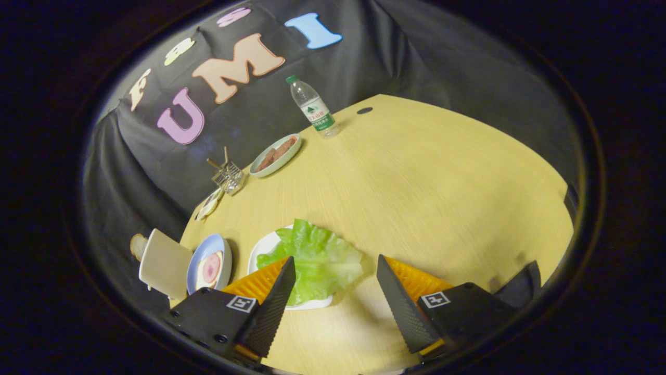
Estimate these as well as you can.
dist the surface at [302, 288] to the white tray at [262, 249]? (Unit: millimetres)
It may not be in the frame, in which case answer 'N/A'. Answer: approx. 123 mm
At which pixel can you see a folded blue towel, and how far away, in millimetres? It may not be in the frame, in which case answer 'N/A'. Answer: N/A
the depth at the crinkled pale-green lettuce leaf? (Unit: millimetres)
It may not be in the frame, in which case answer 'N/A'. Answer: approx. 181 mm
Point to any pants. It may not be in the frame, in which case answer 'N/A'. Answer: N/A
